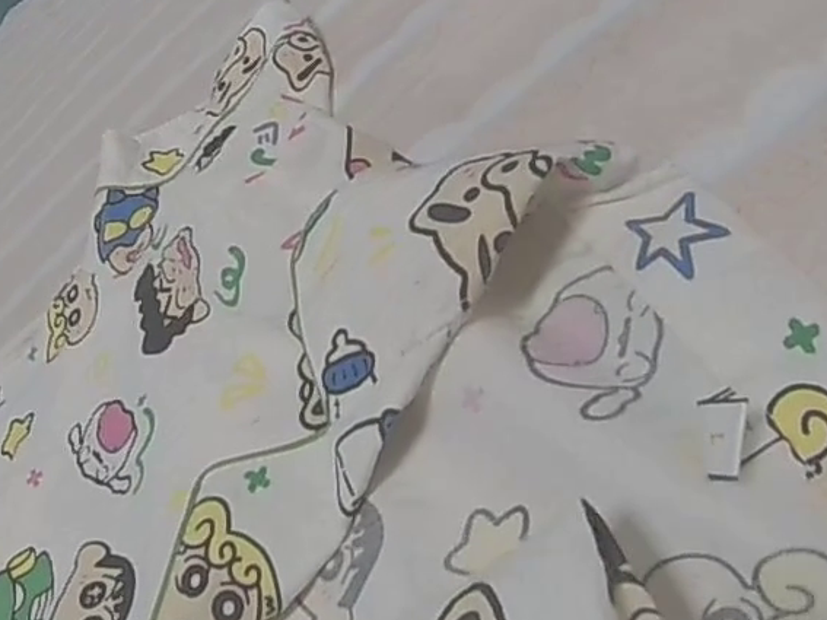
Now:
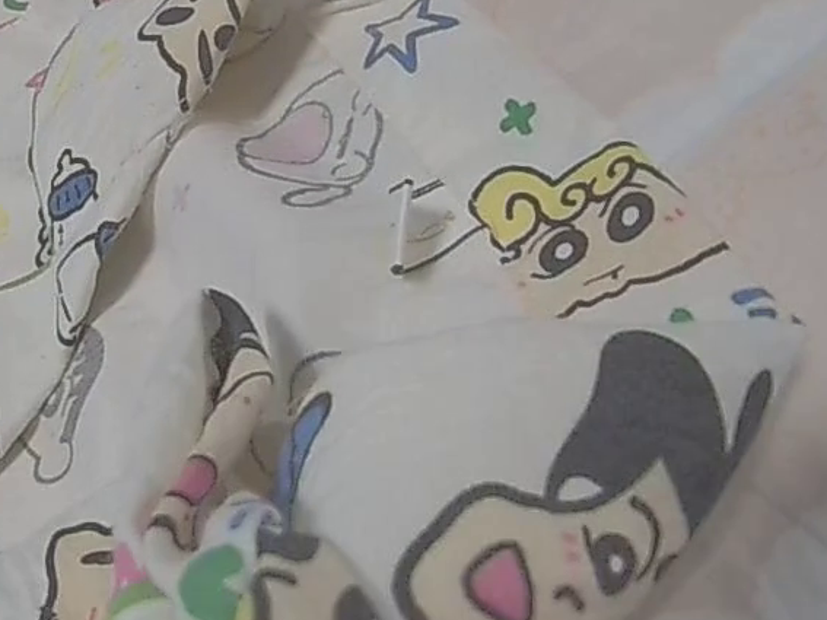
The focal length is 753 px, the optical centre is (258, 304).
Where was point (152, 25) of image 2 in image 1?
[424, 218]
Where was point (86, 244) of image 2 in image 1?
[369, 426]
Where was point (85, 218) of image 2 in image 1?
[364, 398]
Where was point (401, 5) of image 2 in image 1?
[663, 203]
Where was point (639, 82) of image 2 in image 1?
out of view
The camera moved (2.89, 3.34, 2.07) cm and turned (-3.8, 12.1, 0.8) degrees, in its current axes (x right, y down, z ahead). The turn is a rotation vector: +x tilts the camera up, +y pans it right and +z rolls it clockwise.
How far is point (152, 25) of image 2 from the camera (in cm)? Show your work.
Same point in image 1: (424, 218)
Lens distortion: too large to triangulate
Depth by eye: about 18.3 cm
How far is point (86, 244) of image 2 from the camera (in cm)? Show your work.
Same point in image 1: (369, 426)
Lens distortion: small
Without the rotation = (369, 426) rotated by (3.8, -12.1, -0.8) degrees = (210, 374)
Shift in y = 374 - 244 = 130 px
Pixels from centre = 374 - 304 = 70 px
Depth = (focal length * move down - pixels from centre * move ahead) / shift = (753 * 3.34 - 70 * 2.07) / 130 = (2515.02 - 144.9) / 130 = 2370.12 / 130 = 18.2 cm
